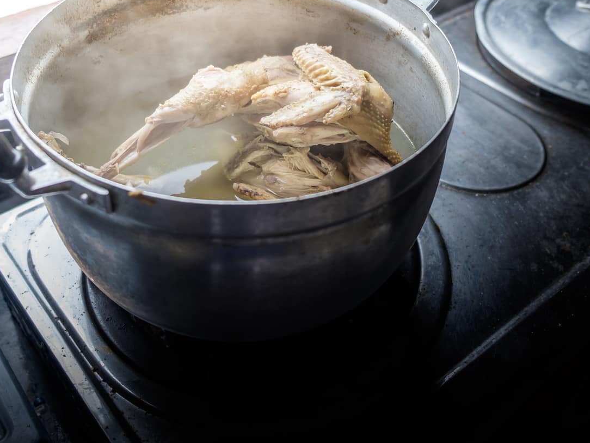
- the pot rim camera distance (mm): 400
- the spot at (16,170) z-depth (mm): 407
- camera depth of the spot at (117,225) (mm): 435
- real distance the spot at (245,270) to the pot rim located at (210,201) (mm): 66
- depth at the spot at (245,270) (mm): 443
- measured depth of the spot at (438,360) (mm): 562
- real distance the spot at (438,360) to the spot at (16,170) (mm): 358
